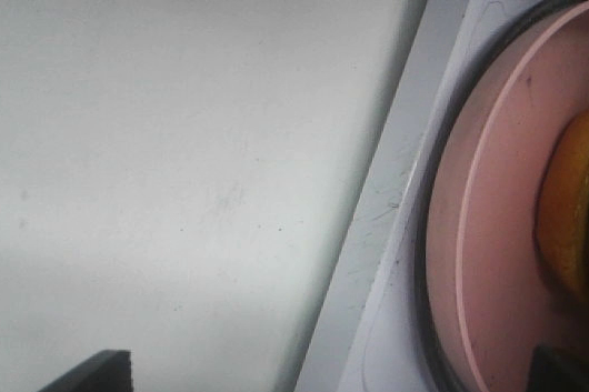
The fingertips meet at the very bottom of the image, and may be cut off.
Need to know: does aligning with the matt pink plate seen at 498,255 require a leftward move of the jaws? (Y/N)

N.

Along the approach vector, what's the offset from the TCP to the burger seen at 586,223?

12.7 centimeters.

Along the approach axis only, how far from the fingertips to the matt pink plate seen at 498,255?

14.1 centimeters.

